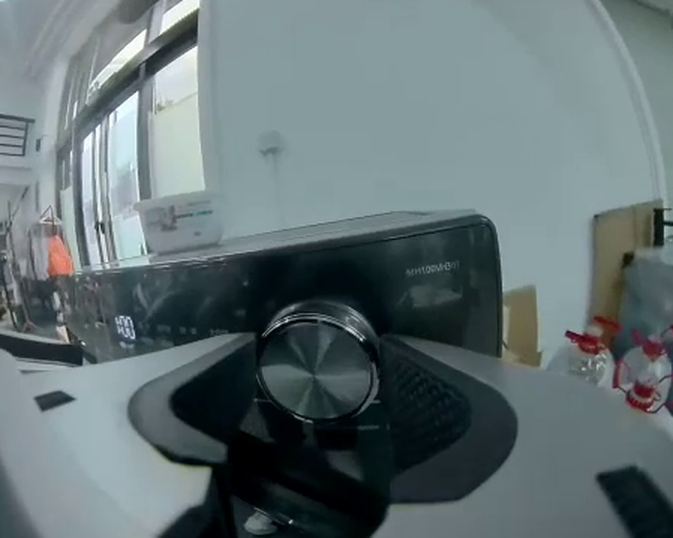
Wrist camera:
Between the spot at pixel 237,294 and the spot at pixel 126,93, what's closest to the camera?
spot at pixel 237,294
What margin of depth does the spot at pixel 516,239 have over the dial at pixel 318,363? Report lengths in centimeters. Number only.
64
Which is nearer to us in this shot, the spot at pixel 150,233 or the spot at pixel 237,108?
spot at pixel 150,233
What's the extra depth of the spot at pixel 167,134 beyond the spot at pixel 472,119? Report lengths in centimeters. Number only.
59
What distance is there between the dial at pixel 318,363 and the spot at pixel 126,93? Report lengths in centimeters. Number only.
286
